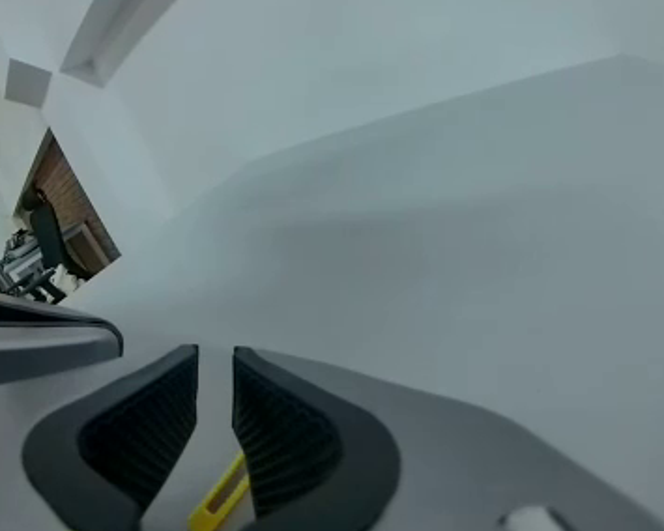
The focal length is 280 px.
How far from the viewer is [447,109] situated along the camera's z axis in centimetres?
50.2

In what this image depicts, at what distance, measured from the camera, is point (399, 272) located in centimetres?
22.0

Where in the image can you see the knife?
(221, 502)

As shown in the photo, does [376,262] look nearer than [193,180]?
Yes

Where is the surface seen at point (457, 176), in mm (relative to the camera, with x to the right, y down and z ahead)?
(136, -88, 299)

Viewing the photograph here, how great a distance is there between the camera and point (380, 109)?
622mm

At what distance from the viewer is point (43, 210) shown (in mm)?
1101

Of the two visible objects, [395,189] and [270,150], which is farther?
[270,150]

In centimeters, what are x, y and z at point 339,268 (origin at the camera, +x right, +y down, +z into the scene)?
(0.6, 0.2, 24.9)

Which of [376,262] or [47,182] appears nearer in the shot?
[376,262]

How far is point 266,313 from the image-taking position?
228 mm

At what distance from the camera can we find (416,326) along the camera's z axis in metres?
0.177

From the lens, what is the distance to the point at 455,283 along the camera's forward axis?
19.3cm

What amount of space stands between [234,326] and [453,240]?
0.185 m

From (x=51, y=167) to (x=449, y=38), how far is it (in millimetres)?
2793

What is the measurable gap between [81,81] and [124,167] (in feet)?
1.497

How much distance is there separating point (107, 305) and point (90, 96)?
3.733 ft

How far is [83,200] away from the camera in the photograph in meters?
1.583
